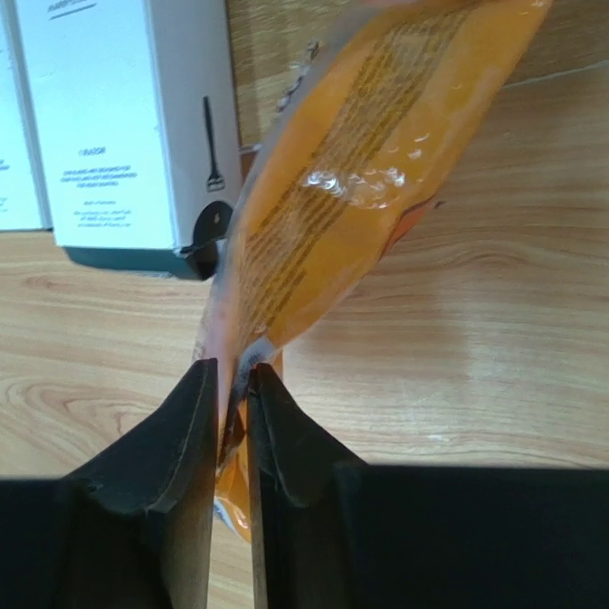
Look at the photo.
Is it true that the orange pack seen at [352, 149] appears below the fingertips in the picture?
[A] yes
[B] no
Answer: B
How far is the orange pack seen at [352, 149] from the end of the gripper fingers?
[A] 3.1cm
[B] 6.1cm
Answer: B
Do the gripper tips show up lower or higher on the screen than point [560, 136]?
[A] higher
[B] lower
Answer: B
